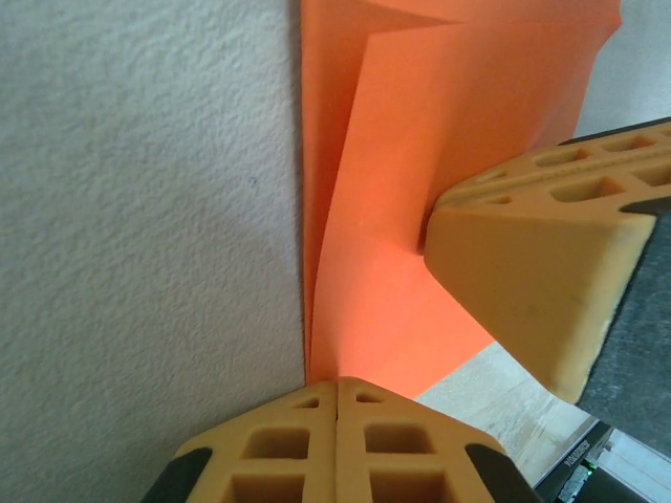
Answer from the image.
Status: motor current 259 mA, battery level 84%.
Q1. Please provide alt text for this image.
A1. Yellow-orange gripper fingers beside a folded orange sheet.

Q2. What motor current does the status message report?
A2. 259 mA

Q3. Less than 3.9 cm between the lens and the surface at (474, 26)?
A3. No.

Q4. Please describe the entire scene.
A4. A bright orange, folded sheet that resembles paper lies against a pale, textured surface. Yellow-orange gripper fingers with rectangular openings and dark sections reach in from the bottom and the right. A light, wood-like surface and some dark equipment are partly visible in the lower right corner.

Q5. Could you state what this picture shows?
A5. The picture shows yellow-orange gripper fingers close to a folded, bright orange sheet on a pale, textured surface.

